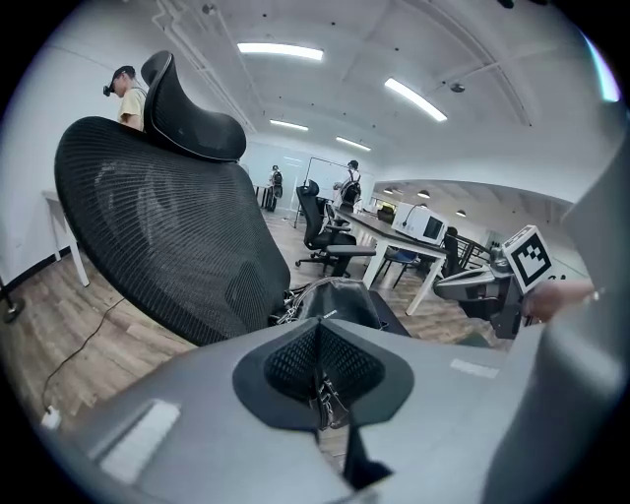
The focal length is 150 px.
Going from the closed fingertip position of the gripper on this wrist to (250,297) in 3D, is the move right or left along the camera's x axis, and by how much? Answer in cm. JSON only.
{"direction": "left", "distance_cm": 12.5}

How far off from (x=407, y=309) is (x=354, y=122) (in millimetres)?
5484

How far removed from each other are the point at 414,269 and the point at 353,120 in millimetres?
4845

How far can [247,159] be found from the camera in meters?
4.76

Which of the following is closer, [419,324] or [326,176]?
[419,324]

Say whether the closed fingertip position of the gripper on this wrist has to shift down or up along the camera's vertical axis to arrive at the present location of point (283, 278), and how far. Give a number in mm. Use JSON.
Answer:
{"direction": "down", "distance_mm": 44}

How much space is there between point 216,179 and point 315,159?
359.5 cm

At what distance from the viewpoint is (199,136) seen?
0.629ft

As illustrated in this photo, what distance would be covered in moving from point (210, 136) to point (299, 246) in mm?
2269

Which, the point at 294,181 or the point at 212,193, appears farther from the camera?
the point at 294,181

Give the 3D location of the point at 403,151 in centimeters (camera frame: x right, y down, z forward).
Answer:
(279.3, -316.6, 385.7)

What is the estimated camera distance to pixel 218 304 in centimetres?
16.2

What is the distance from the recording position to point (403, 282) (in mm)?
2129

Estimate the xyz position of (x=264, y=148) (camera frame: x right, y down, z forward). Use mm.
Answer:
(-1906, -3744, 4698)

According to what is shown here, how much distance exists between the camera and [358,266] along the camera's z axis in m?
2.26

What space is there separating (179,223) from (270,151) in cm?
604.8

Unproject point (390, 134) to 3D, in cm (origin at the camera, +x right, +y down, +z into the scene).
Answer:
(247.9, -385.4, 392.4)

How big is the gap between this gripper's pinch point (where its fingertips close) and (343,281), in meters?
0.24

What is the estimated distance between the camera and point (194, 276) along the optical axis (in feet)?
0.47

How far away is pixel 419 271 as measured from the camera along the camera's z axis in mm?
2852

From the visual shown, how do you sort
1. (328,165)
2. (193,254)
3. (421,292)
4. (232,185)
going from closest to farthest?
1. (193,254)
2. (232,185)
3. (421,292)
4. (328,165)

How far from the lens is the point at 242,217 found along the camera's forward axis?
0.34 meters

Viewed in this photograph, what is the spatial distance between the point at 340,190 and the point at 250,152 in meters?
4.43

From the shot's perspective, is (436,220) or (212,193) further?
(436,220)

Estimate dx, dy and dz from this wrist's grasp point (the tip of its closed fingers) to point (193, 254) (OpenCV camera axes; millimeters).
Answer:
(-157, -47, 41)

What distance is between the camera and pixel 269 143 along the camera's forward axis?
465.2 cm

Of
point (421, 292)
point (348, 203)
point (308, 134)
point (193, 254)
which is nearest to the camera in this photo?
point (193, 254)
